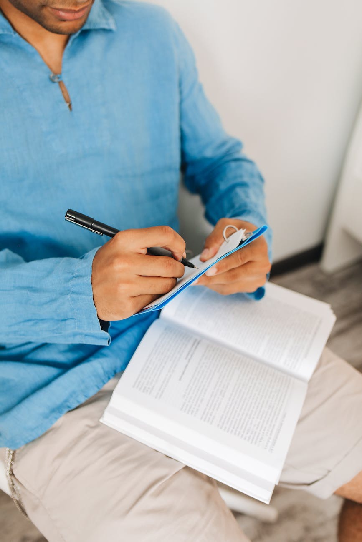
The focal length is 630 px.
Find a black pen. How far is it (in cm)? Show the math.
Pixel: (112, 232)
Edges: (65, 214), (194, 266)
Size in the image = √((194 − 65)² + (266 − 214)²) = 139 px
Actual size ≈ 14.2 cm
Distance = focal length × actual size / size in the image = 630 × 14.2 / 139 = 64.4 cm
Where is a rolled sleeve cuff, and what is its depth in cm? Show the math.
Pixel: (87, 304)
Edges: (80, 258), (93, 343)
Size in the image = √((93 − 80)² + (343 − 258)²) = 86 px
Actual size ≈ 9.1 cm
Distance = focal length × actual size / size in the image = 630 × 9.1 / 86 = 66.7 cm
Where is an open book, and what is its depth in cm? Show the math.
Pixel: (223, 382)
Edges: (151, 446), (320, 301)
Size in the image = √((320 − 151)² + (446 − 301)²) = 223 px
Actual size ≈ 25.2 cm
Distance = focal length × actual size / size in the image = 630 × 25.2 / 223 = 71.2 cm
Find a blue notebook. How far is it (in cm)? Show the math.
Pixel: (203, 267)
Edges: (138, 313), (264, 224)
Size in the image = √((264 − 138)² + (313 − 224)²) = 154 px
Actual size ≈ 15.5 cm
Distance = focal length × actual size / size in the image = 630 × 15.5 / 154 = 63.4 cm
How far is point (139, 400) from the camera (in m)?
0.689
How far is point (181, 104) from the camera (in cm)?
83.6
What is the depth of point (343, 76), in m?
1.060
